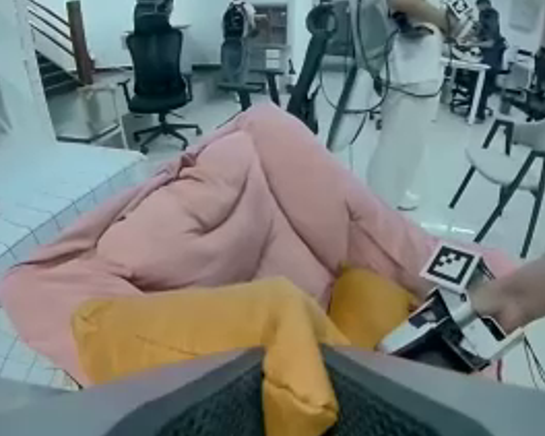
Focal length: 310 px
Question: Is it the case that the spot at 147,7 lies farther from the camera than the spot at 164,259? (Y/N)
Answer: Y

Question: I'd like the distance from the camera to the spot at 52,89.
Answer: ~3.47 metres

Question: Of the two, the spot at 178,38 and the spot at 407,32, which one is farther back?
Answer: the spot at 178,38

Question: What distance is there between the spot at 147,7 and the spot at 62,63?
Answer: ~2.28 metres

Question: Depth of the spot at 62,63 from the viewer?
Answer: ~3.64 metres

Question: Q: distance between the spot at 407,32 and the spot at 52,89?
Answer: ~4.35 metres

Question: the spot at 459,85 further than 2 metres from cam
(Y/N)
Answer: Y

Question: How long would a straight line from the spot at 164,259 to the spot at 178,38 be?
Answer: ~2.81 metres

